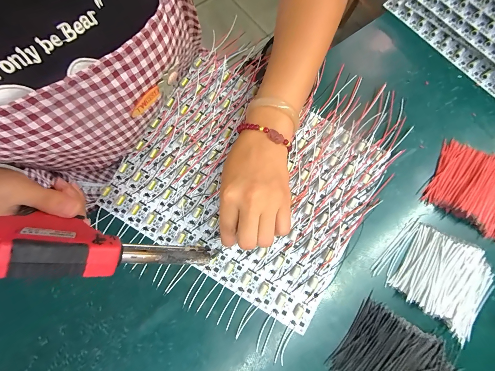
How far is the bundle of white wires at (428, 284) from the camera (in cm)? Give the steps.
Edge pixels: (395, 236), (482, 307)
Real size ≈ 12.4 cm
Size in pixels = √((482 − 395)² + (307 − 236)²) = 112 px
Focal length ≈ 240 px
Depth = focal length × real size / size in pixels = 240 × 12.4 / 112 = 26.6 cm
